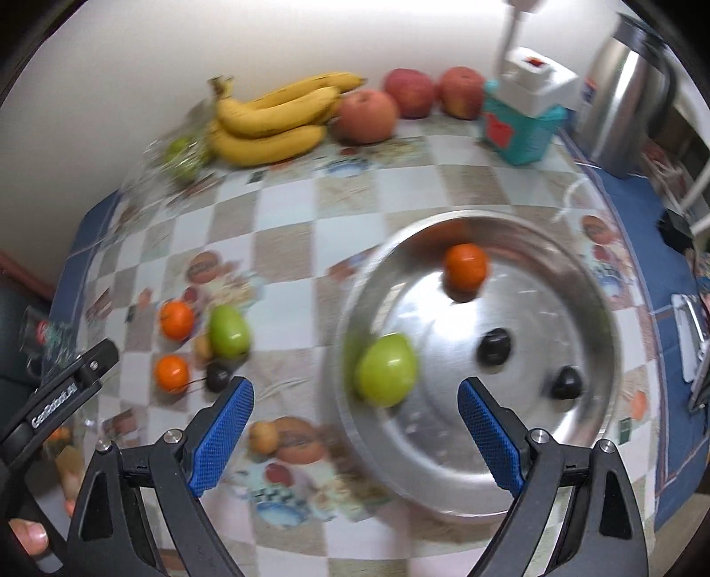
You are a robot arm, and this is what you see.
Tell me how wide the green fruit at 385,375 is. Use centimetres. 3.8 cm.
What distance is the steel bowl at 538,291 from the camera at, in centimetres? 19.4 cm.
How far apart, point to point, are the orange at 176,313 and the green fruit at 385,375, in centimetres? 19.5 cm.
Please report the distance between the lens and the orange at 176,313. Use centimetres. 21.5 cm.
